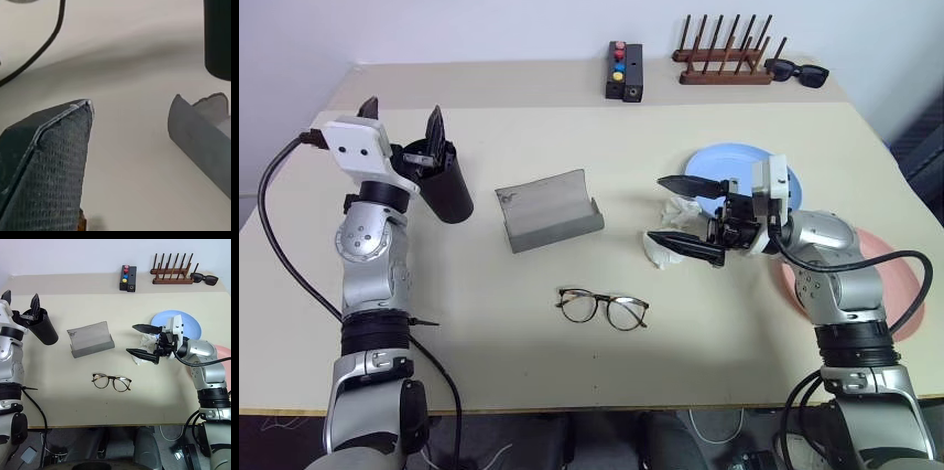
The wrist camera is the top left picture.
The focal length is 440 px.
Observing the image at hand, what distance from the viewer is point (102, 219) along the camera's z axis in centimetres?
27.4

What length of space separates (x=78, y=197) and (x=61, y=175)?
0.012m

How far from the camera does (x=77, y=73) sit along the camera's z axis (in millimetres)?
437

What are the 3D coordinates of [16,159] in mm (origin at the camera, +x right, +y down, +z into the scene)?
(-15, 7, 73)

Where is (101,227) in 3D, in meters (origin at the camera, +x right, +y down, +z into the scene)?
(-0.007, 0.065, 0.269)

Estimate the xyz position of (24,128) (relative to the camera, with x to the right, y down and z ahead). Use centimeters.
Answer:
(-1.5, 0.2, 8.0)

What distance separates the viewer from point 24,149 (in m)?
0.074

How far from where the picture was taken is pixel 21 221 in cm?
6.9

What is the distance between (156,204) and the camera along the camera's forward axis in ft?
0.921

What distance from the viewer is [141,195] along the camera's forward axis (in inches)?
11.36

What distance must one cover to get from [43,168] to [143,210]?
0.684 feet

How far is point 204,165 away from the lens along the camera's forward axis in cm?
30.0

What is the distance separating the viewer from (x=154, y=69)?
1.446 feet

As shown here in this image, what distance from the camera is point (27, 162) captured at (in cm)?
7.2

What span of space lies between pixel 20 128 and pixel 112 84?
13.29 inches

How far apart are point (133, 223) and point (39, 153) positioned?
20.3 centimetres
